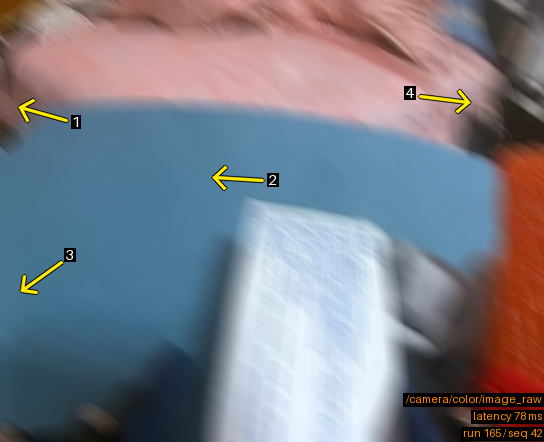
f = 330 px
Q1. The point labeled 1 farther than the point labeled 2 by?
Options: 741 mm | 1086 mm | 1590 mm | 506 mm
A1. 506 mm

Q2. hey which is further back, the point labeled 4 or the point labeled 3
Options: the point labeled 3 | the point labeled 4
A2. the point labeled 4

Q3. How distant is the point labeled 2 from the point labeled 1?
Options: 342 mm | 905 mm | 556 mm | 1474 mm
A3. 905 mm

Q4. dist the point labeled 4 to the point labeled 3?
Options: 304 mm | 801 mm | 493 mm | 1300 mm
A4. 1300 mm

